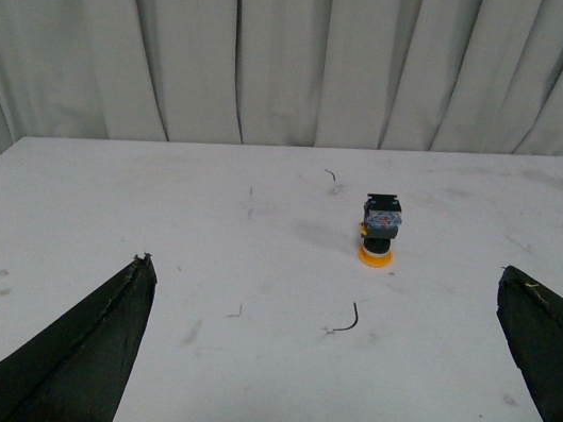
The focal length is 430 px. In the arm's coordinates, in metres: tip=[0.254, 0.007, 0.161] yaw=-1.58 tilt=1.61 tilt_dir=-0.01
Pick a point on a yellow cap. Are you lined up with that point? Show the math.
Yellow cap: at (373, 262)
Spot straight below the gripper: below the picture
Offset right in the picture ≈ 0.101 m
Offset up in the picture ≈ 0.290 m
Picture right, in the arm's axes = (cos(yaw), sin(yaw)) = (cos(-1.58), sin(-1.58)) = (-0.009, -1.000)
Picture up, in the arm's axes = (-sin(yaw), cos(yaw)) = (1.000, -0.009)
Move = offset right × picture right + offset up × picture up = 0.101 × (-0.009, -1.000) + 0.290 × (1.000, -0.009) = (0.289, -0.104) m
New position = tip + move = (0.254, 0.007) + (0.289, -0.104) = (0.543, -0.097) m
Length of the move = √(0.289² + (-0.104)²) = 0.307 m
Lined up (within 0.02 m)? 0.307 ≥ 0.02, so no
